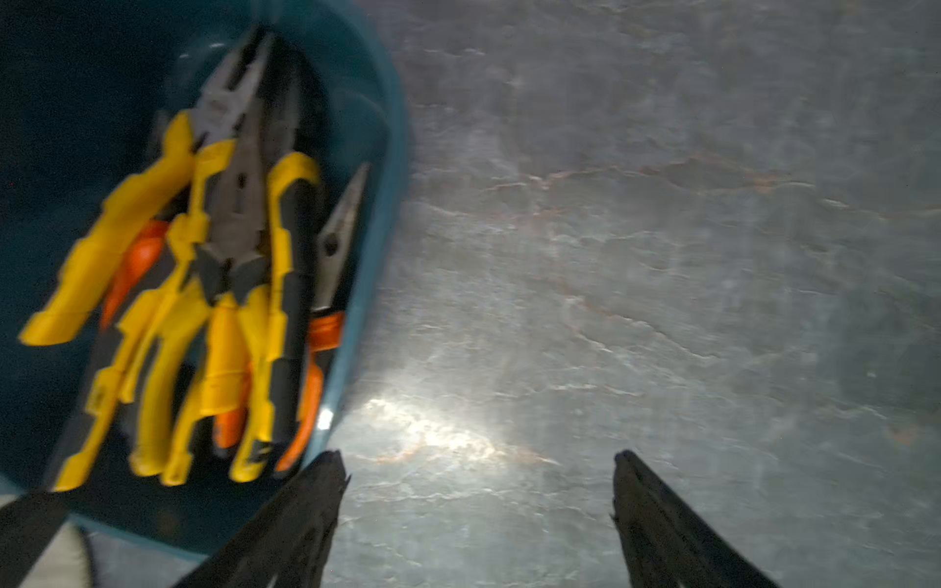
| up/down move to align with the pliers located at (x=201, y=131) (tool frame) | up by 79 mm |
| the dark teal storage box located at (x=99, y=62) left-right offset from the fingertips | left by 175 mm |
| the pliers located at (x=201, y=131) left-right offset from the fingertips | left by 129 mm |
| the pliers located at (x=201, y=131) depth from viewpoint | 155 mm |
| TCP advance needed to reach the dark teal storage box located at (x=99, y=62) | 116 mm |
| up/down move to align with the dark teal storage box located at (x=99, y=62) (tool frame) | up by 106 mm |
